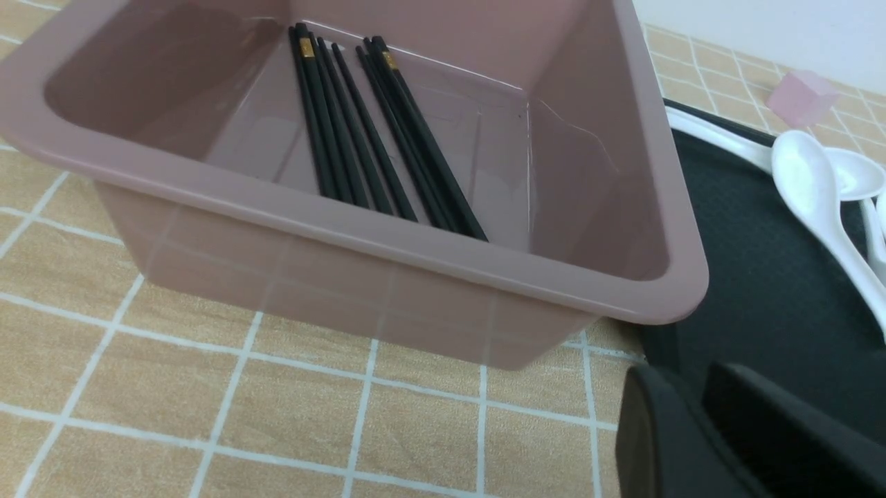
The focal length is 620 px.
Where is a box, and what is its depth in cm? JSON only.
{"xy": [388, 242], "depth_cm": 17.5}
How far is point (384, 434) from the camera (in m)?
0.23
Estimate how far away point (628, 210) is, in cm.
25.6
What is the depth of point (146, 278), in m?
0.24
